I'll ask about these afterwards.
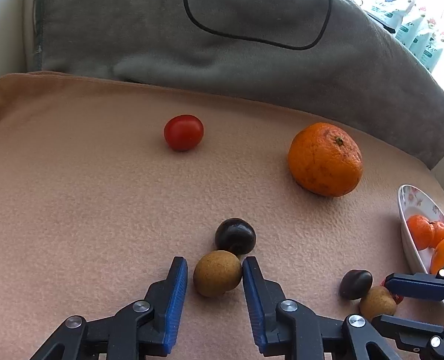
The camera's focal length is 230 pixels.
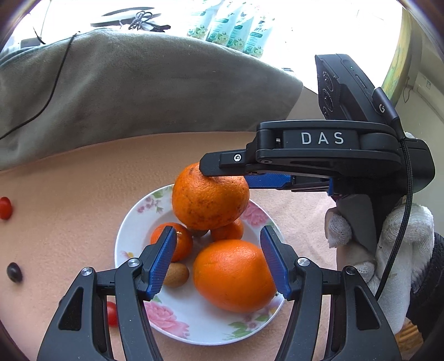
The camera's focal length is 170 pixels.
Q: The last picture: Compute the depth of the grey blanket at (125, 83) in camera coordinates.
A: About 17.4 centimeters.
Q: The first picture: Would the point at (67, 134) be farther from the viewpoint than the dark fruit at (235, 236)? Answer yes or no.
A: yes
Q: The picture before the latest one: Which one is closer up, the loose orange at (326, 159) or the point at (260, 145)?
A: It looks like the loose orange at (326, 159) is nearer.
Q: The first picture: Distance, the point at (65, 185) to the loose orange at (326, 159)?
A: About 19.7 centimeters apart.
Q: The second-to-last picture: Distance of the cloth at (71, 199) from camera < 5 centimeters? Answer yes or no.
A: no
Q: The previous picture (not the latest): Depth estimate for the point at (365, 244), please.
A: Close to 17.1 centimeters.
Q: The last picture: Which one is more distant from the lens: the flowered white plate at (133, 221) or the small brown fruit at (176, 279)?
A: The flowered white plate is more distant.
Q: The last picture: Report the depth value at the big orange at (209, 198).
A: 13.5 centimeters.
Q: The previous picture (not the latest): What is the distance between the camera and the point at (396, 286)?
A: It's 12.1 centimeters away.
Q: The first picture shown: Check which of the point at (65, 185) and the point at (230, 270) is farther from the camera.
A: It's the point at (65, 185).
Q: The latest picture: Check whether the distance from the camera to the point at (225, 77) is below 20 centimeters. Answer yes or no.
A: no
